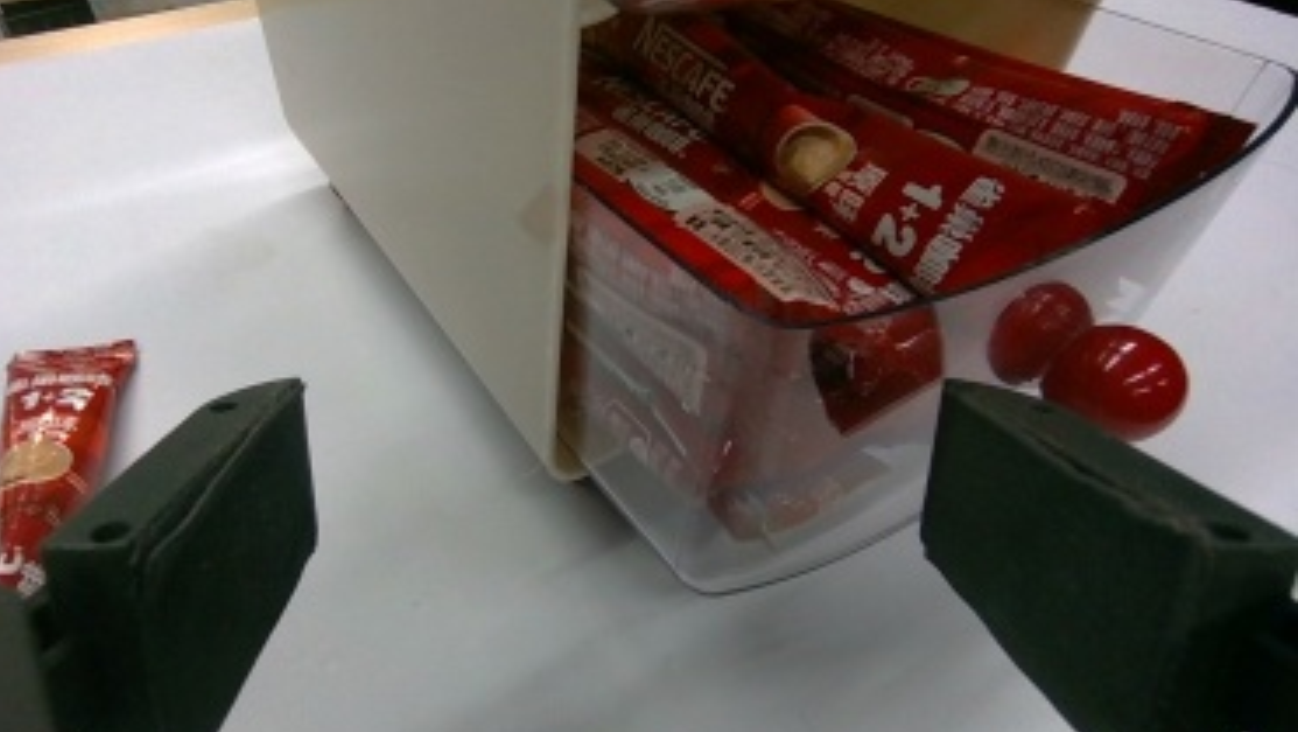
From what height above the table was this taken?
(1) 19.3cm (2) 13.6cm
(2) 13.6cm
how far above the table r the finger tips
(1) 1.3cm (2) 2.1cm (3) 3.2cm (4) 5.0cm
(4) 5.0cm
